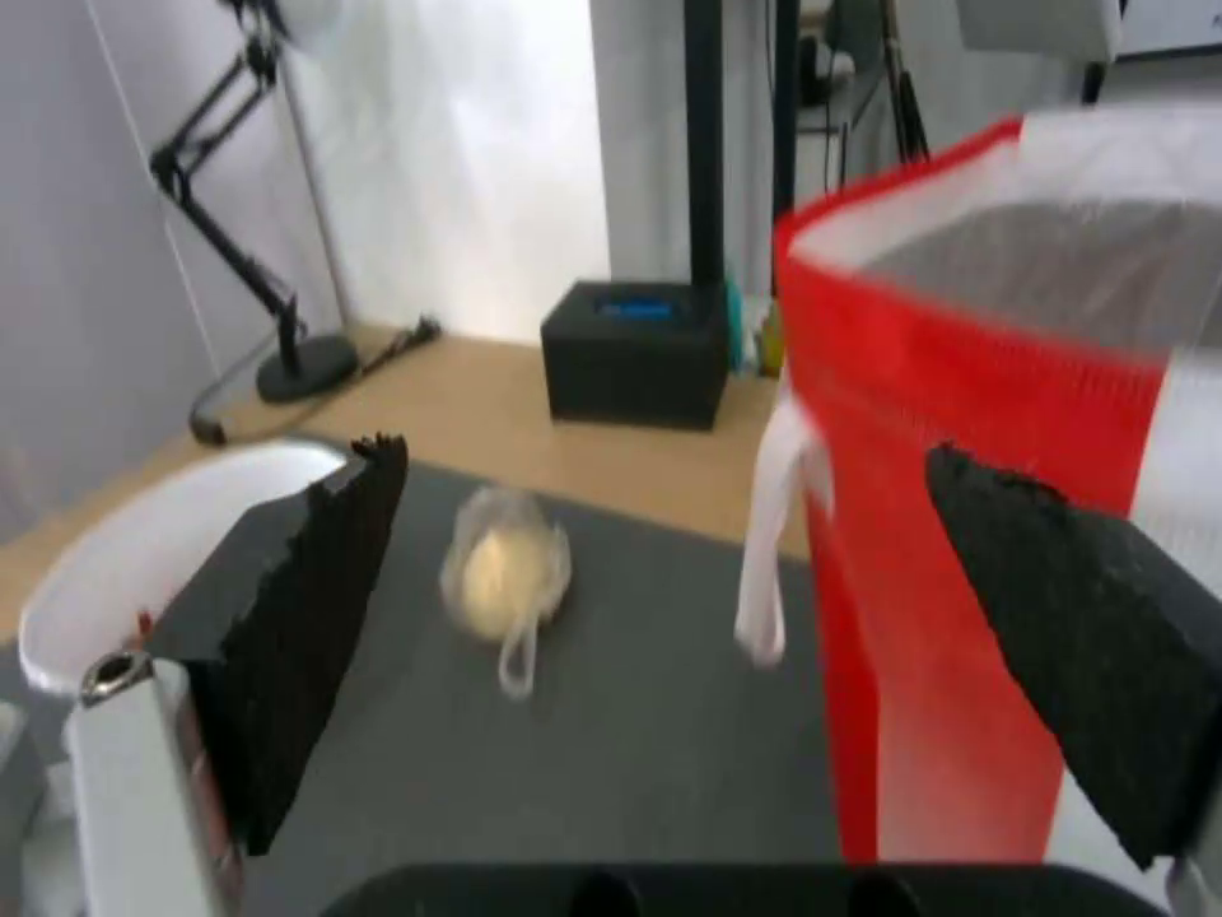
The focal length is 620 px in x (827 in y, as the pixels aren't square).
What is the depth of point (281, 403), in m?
0.894
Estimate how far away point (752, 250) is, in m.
1.362
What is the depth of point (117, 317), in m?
1.095
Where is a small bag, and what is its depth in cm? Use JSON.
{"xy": [504, 575], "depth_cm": 50.2}
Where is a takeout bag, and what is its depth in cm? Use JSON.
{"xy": [878, 510], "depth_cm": 17.5}
